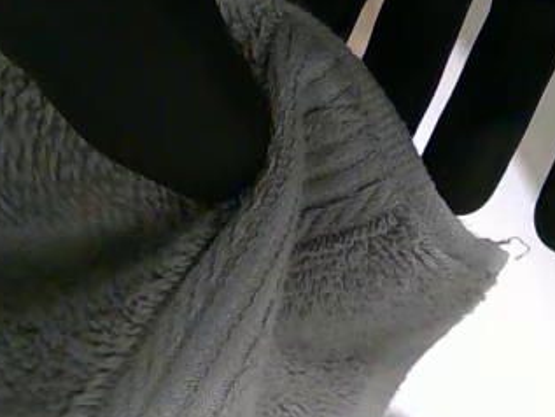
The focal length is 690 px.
Along the camera's viewing axis, the point at (529, 195) is 656mm out.
The distance from the point at (503, 353) to the point at (524, 356) is 29mm.
The depth gap between the point at (485, 184) and the farther point at (529, 349) is 322mm.
